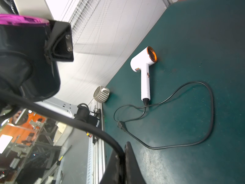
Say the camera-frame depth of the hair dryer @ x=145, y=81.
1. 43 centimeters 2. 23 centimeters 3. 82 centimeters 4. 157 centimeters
1.
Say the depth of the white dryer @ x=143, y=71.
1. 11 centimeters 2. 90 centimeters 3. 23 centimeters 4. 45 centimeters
4.
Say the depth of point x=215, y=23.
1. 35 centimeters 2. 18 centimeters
1.
